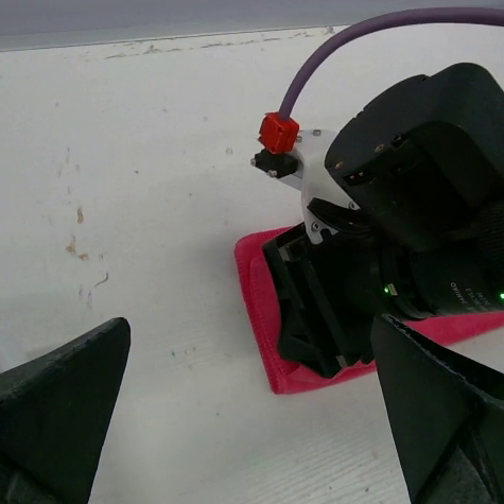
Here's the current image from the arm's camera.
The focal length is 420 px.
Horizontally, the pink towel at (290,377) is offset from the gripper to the right.
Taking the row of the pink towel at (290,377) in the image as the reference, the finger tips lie above it.
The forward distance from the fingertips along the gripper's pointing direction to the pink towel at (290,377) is 0.07 meters.
